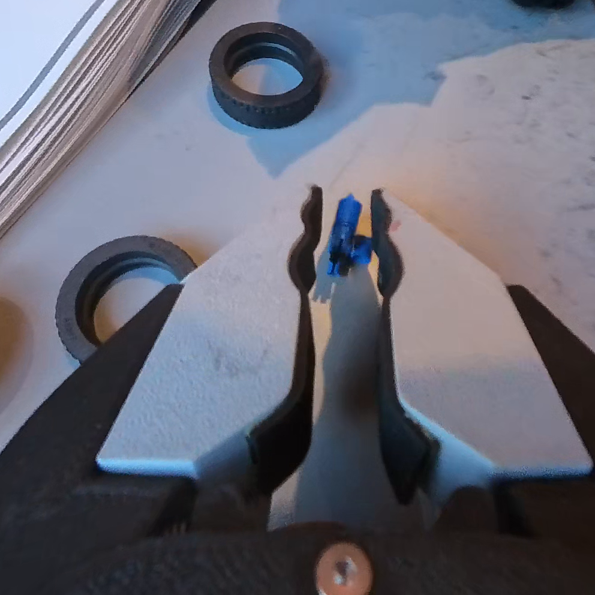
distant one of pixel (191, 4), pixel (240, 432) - Pixel (191, 4).
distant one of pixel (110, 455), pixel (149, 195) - Pixel (149, 195).
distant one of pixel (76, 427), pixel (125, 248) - Pixel (125, 248).
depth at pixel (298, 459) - 8.3 cm.
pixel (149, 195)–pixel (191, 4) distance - 8.3 cm.
